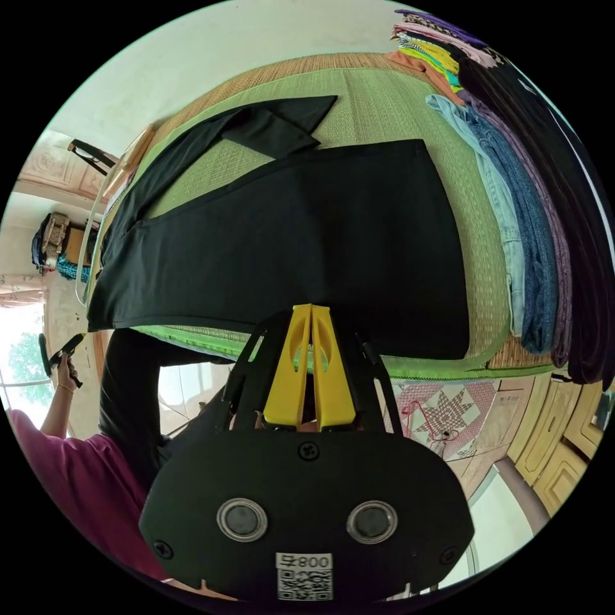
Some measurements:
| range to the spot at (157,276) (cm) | 29.4 |
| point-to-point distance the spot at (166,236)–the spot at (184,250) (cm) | 10.1 |
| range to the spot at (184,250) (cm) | 26.8 |
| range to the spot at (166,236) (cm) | 29.1 |
